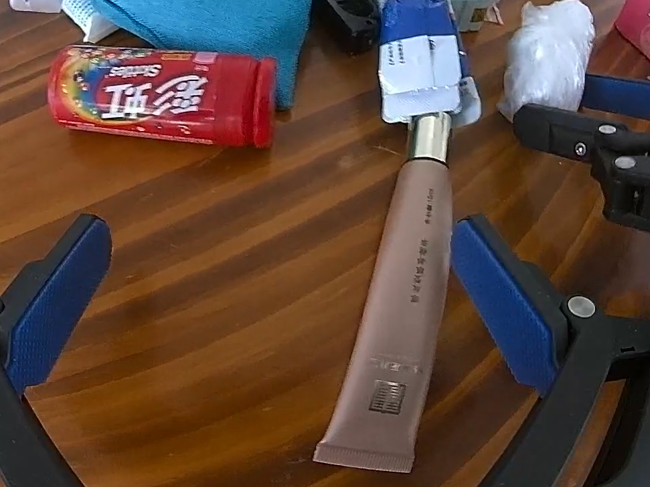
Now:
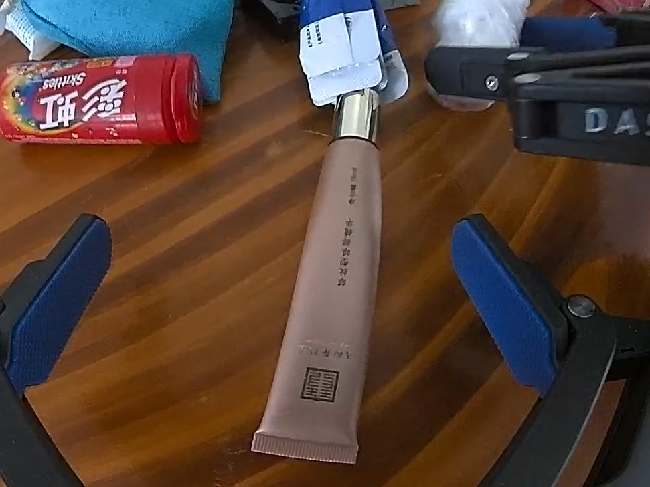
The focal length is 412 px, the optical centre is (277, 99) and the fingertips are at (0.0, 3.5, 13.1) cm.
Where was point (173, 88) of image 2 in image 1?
[258, 92]
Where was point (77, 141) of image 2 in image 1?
[142, 135]
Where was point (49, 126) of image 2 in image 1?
[113, 116]
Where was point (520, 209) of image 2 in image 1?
[566, 239]
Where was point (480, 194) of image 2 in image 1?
[533, 222]
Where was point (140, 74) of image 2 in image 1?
[223, 73]
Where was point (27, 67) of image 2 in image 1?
[91, 50]
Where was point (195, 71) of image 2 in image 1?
[274, 76]
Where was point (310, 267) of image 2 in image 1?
[384, 282]
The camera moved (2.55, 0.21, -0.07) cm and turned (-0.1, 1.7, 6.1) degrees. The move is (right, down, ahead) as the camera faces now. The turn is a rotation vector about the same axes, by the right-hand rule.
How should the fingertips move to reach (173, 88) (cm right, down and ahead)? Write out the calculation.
In image 1: (258, 92)
Lens distortion: small
Without the rotation = (258, 92) rotated by (0.1, -1.7, -6.1) degrees = (245, 94)
Parallax in x = 245 - 173 = 72 px
Pixels from centre = 245 - 277 = -32 px
Depth = (focal length * move right - pixels from centre * move ahead) / parallax = (412 * 2.55 - (-32) * (-0.07)) / 72 = (1050.6 - 2.24) / 72 = 1048.36 / 72 = 14.6 cm
Right of the camera = (x - centre x) * depth / focal length = (173 - 277) * 14.6 / 412 = -3.7 cm
Down from the camera = (y - centre y) * depth / focal length = (88 - 99) * 14.6 / 412 = -0.4 cm
Offset = (right, down, depth) - fingertips = (-3.7, -0.4, 14.6) - (0.0, 3.5, 13.1) = (-3.7, -3.9, 1.5) cm
Between the fingers? no
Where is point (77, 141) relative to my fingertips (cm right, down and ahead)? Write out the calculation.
In image 1: (142, 135)
Lens distortion: too large to triangulate
Depth by eye ≈ 15.2 cm
Right of the camera ≈ -8.1 cm
Down from the camera ≈ 1.7 cm
Offset = (right, down, depth) - fingertips = (-8.1, 1.7, 15.2) - (0.0, 3.5, 13.1) = (-8.1, -1.8, 2.1) cm
Between the fingers? no
